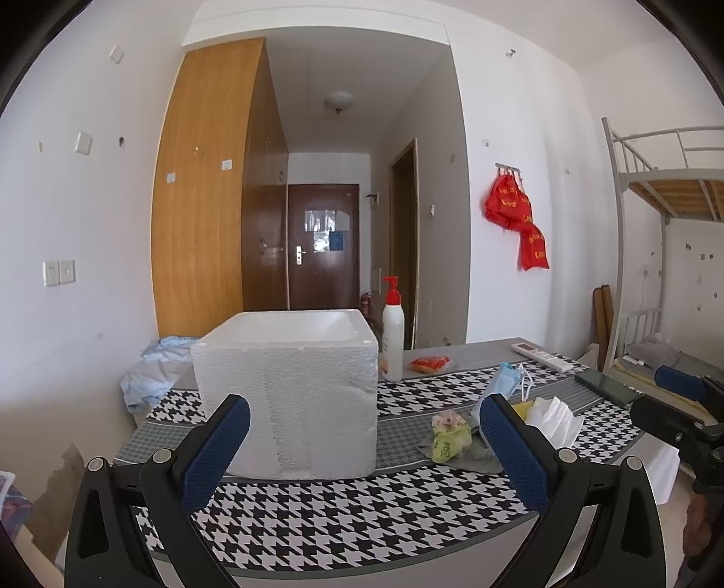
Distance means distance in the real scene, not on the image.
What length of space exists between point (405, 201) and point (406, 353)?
2.495m

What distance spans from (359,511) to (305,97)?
2915mm

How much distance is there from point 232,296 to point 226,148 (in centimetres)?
84.6

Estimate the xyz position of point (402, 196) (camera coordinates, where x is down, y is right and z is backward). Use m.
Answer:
(-1.264, 0.415, -2.772)

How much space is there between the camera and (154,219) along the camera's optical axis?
1200mm

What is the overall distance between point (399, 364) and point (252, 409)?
1.076 ft

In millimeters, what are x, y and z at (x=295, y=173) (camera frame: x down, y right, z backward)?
(-2025, -987, -3556)

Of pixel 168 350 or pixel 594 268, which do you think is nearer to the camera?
pixel 168 350

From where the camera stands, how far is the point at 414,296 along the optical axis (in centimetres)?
238.4

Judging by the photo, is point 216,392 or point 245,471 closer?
point 216,392

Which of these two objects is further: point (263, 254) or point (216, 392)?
point (263, 254)

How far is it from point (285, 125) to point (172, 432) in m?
3.299

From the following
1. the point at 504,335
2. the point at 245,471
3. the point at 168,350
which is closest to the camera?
the point at 245,471

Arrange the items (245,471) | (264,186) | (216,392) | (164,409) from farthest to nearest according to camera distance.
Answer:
(264,186) → (164,409) → (245,471) → (216,392)

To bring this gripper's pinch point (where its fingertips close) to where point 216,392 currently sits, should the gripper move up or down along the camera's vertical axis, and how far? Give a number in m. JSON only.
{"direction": "down", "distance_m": 0.039}

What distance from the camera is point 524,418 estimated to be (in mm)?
343

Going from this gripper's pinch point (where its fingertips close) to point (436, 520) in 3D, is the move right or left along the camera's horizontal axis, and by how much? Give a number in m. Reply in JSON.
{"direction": "right", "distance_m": 0.070}

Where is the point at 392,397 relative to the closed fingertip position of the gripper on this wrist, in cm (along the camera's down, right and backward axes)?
(10.8, 5.0, -33.8)

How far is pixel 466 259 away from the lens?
5.029ft

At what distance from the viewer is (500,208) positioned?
133.9 cm

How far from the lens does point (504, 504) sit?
212 millimetres

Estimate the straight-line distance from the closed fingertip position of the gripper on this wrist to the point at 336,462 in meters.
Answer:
0.187

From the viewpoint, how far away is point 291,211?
365.6cm

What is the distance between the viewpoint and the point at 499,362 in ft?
1.971

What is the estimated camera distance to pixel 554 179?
1.490 meters

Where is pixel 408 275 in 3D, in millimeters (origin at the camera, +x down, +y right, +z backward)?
(-424, 479, -2973)

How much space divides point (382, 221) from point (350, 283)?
1111mm
